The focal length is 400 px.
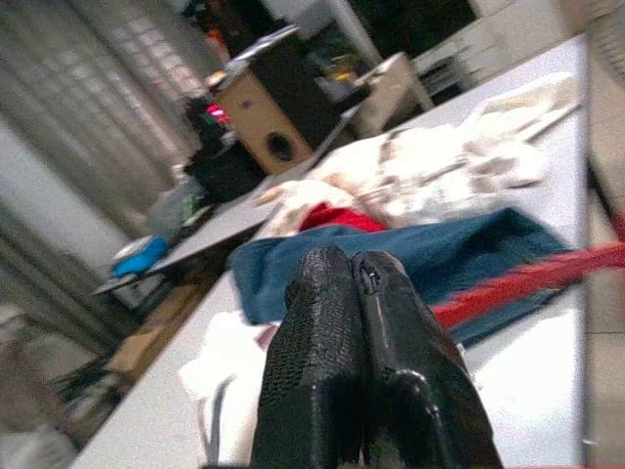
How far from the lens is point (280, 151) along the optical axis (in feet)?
4.282

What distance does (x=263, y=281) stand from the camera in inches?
18.03

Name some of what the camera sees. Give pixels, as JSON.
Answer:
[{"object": "red bar", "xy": [528, 282]}]

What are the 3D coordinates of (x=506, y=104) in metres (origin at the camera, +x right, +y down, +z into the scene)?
(0.262, -0.181, 0.535)

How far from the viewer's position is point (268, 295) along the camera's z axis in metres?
0.435

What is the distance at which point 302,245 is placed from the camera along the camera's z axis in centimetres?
41.9

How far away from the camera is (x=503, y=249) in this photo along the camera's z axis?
0.337 meters

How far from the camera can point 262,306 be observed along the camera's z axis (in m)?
0.440

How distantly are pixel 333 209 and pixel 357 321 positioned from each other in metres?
0.451

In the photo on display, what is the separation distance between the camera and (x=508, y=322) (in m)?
0.309

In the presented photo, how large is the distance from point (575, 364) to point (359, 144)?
1.580ft

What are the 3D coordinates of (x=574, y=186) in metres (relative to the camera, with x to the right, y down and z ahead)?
(0.256, -0.049, 0.385)

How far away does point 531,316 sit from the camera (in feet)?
0.985

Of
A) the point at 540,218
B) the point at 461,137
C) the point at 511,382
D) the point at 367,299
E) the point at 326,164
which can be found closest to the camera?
the point at 367,299

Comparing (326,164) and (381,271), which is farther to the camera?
(326,164)

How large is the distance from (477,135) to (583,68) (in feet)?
0.694

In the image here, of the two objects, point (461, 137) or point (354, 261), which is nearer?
point (354, 261)
